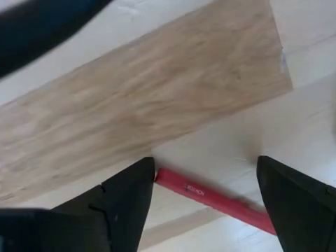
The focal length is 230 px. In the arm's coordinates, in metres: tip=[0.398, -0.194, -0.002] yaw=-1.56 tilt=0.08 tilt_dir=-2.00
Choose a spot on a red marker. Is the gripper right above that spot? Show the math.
Red marker: pixel (171, 180)
Going straight down, the gripper lands at: (206, 164)
Offset right in the picture ≈ -0.018 m
Offset up in the picture ≈ -0.006 m
Picture right, in the arm's axes = (cos(yaw), sin(yaw)) = (cos(-1.56), sin(-1.56)) = (0.011, -1.000)
Picture up, in the arm's axes = (-sin(yaw), cos(yaw)) = (1.000, 0.011)
Move = offset right × picture right + offset up × picture up = -0.018 × (0.011, -1.000) + (-0.006) × (1.000, 0.011) = (-0.006, 0.018) m
Target = tip + move = (0.398, -0.194) + (-0.006, 0.018) = (0.392, -0.176) m
Distance to move = √((-0.006)² + 0.018²) = 0.019 m
Lined up (within 0.02 m)? 0.019 < 0.02, so yes
